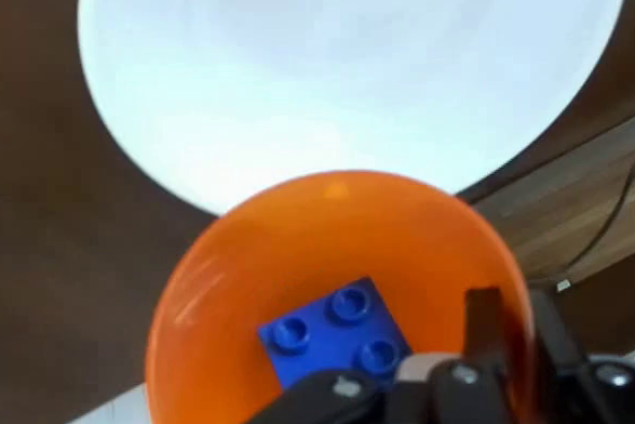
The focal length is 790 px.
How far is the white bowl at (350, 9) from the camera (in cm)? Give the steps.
Physical size ≈ 13.4 cm
Edge pixels: (79, 34), (609, 34)
Size in pixels = 609 - 79 = 530 px
Depth = focal length × physical size / size in pixels = 790 × 13.4 / 530 = 20.0 cm
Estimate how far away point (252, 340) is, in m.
0.191
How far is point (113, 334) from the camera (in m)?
0.315
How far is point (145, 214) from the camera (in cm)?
26.7
